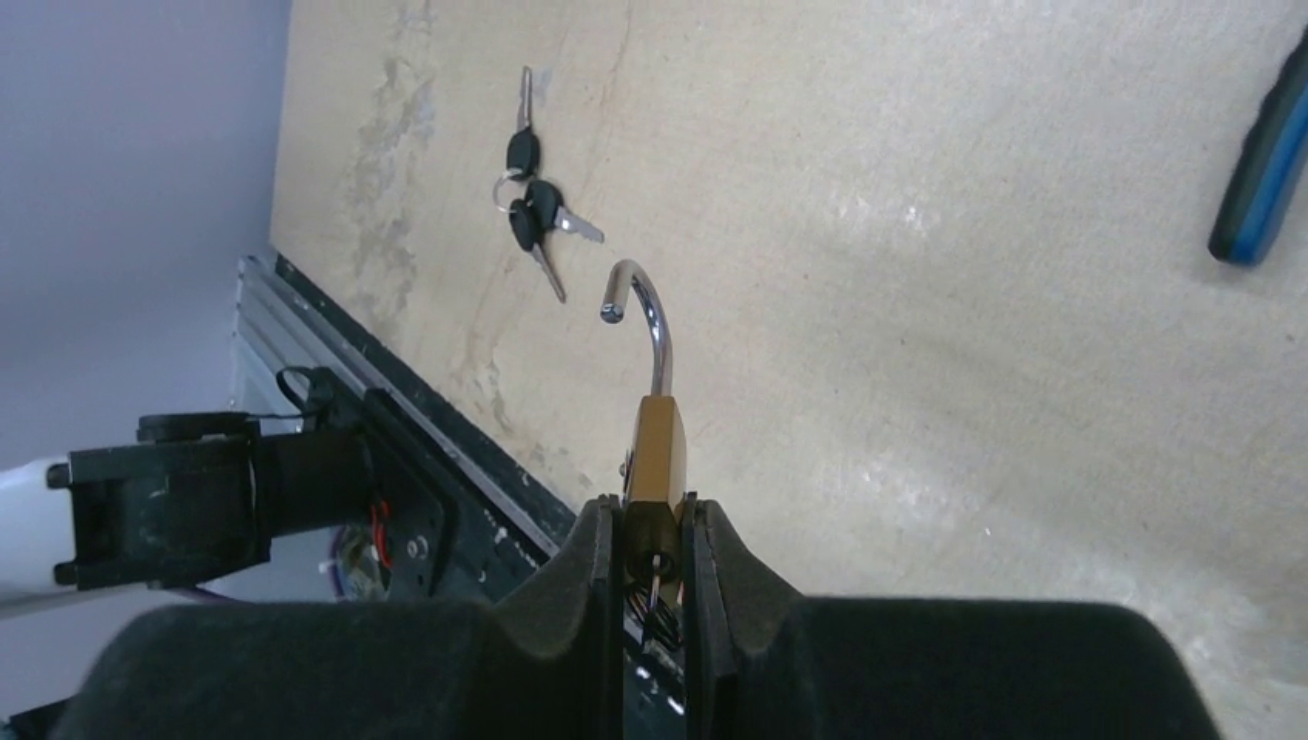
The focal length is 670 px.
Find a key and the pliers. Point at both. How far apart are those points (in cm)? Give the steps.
Key: at (529, 232), depth ~ 31.3 cm
Pliers: at (1265, 178), depth ~ 13.5 cm
Gap across the image ~ 18.8 cm
Depth gap = 31.3 - 13.5 = 17.8 cm
Straight-line distance = sqrt(gap across the image**2 + depth gap**2) = sqrt(18.8**2 + 17.8**2) = 25.9 cm
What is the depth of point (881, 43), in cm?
20.5
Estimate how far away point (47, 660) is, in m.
0.622
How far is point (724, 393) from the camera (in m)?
0.254
